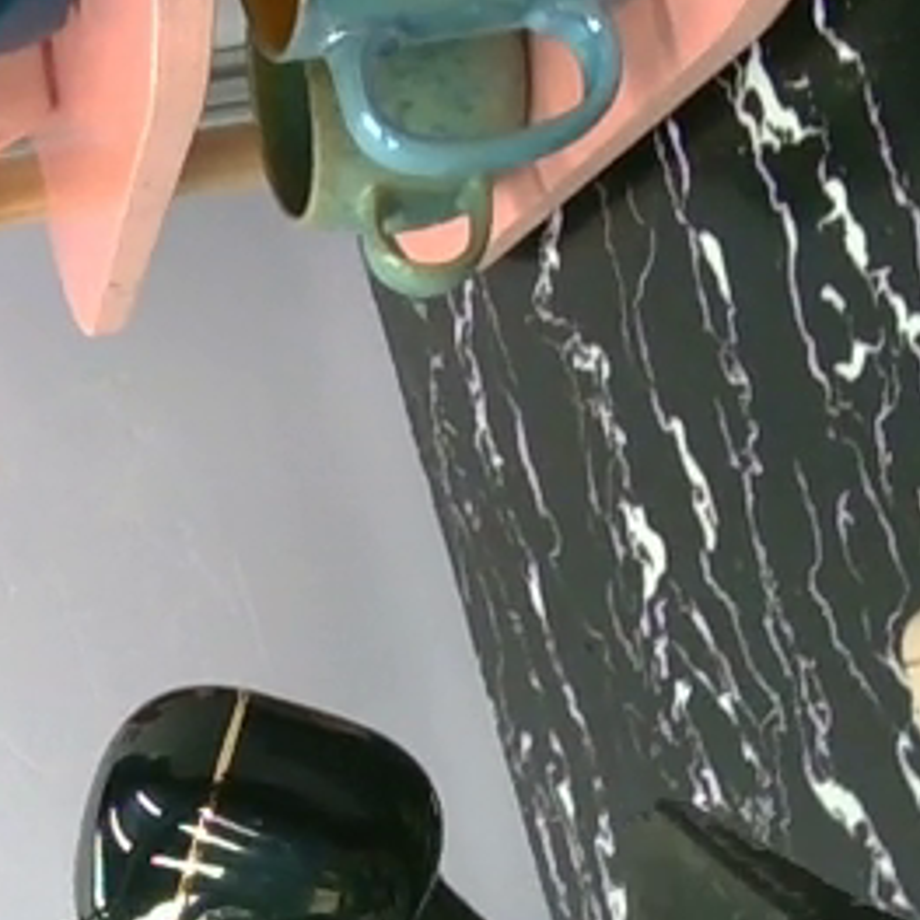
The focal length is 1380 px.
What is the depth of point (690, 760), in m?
0.565
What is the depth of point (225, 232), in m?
0.851
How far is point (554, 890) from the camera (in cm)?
75.6
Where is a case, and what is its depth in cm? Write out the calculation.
Position in the image: (257, 827)
Edges: (84, 813), (427, 898)
Span in pixels = √((427 − 84)² + (898 − 813)²) = 353 px
Real span ≈ 4.4 cm
Distance from the camera = focal length × real span ÷ span in pixels = 1380 × 4.4 ÷ 353 = 17.2 cm
